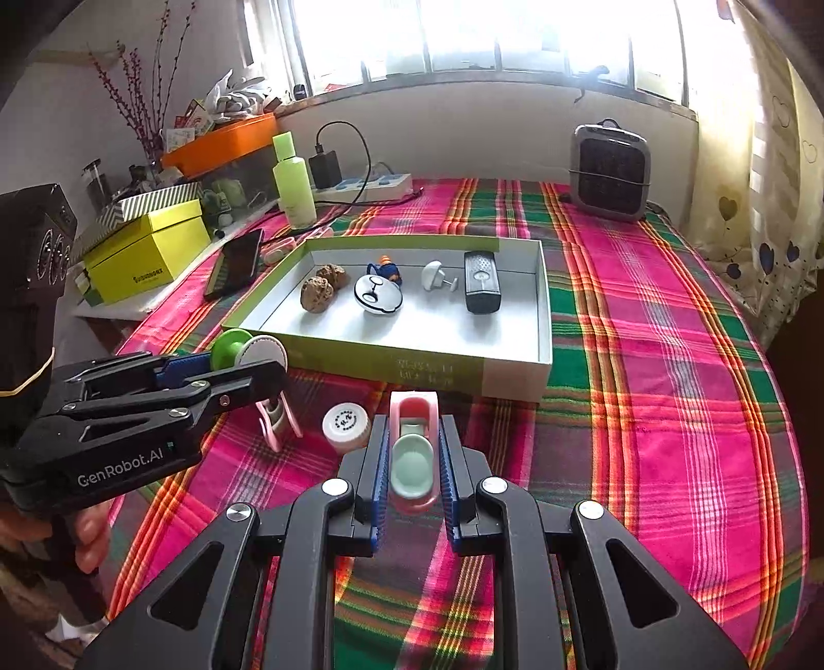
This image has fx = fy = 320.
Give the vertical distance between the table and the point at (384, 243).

Around 1.1 in.

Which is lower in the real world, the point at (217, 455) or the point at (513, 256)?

The point at (217, 455).

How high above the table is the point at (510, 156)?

Around 1.2 in.

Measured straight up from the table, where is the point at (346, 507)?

Around 3.3 in.

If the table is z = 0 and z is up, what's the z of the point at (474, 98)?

Around 6.2 in.

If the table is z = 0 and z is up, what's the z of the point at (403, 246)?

Around 1.0 in.

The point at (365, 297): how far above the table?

Around 0.9 in.

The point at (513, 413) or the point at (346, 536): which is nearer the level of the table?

The point at (513, 413).

